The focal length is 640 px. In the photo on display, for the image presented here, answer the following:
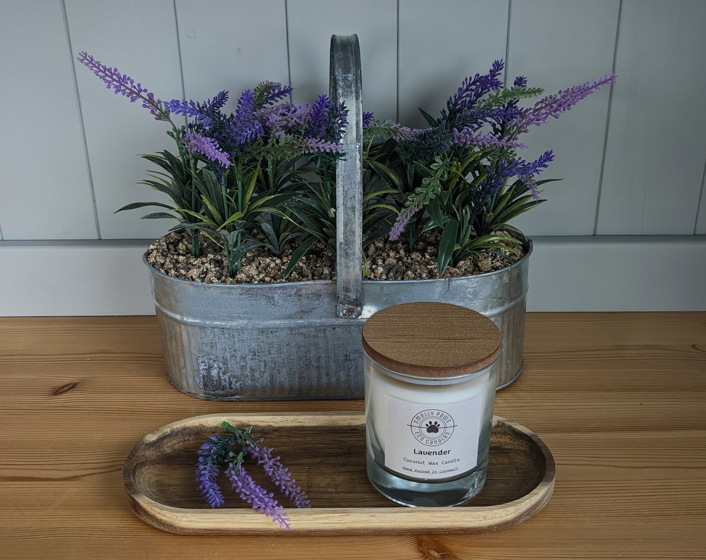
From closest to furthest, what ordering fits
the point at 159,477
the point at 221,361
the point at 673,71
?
the point at 159,477 < the point at 221,361 < the point at 673,71

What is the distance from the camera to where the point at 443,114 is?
605mm

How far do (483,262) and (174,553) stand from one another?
1.15 feet

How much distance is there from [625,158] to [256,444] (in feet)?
1.71

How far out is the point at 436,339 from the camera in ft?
1.46

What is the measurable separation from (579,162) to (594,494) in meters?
0.39

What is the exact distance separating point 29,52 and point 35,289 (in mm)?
269

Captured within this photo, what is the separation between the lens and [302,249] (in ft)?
1.88

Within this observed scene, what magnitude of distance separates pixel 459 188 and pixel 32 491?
44cm

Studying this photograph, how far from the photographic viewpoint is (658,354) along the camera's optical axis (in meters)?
0.67

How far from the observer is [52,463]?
524 millimetres

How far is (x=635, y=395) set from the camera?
604 mm

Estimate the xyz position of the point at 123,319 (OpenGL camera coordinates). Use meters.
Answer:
(-0.28, -0.05, -0.77)

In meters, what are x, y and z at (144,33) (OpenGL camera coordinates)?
(-0.22, 0.26, -0.67)

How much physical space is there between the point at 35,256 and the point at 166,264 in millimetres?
255

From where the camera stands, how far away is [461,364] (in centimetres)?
41

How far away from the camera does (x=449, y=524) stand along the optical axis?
440mm

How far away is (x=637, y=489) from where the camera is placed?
485 millimetres

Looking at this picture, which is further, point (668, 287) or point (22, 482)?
point (668, 287)

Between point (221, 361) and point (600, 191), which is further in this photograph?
point (600, 191)

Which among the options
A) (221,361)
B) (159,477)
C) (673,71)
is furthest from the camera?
(673,71)

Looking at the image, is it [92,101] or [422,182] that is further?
[92,101]

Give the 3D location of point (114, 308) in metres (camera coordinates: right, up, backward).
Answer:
(-0.29, -0.04, -0.78)
